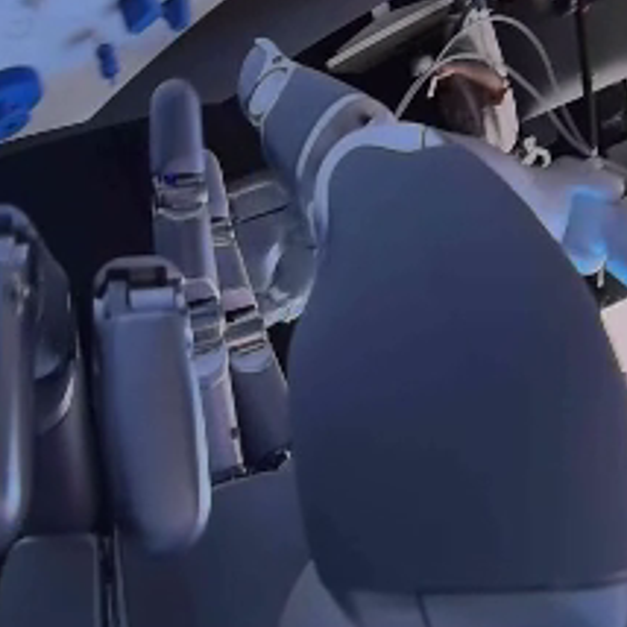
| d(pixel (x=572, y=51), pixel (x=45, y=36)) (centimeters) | 157.9 |
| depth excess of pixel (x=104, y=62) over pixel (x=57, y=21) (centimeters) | 4.4 |
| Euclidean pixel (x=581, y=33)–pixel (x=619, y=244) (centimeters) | 50.1 |
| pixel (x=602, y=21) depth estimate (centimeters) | 101.3 |
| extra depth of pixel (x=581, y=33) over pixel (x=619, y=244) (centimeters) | 23.3 |
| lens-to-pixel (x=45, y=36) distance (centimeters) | 16.7 |
